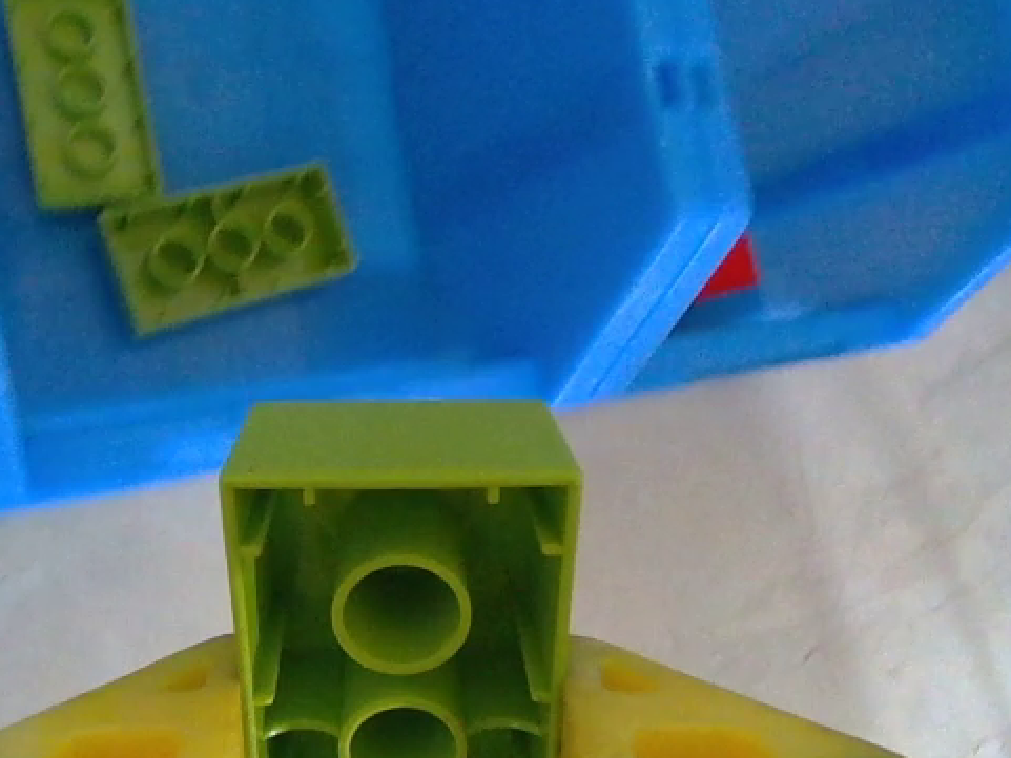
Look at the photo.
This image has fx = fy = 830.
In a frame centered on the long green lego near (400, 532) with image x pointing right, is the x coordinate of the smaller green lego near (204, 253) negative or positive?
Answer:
negative
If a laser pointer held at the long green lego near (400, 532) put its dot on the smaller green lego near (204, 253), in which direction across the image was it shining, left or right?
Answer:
left
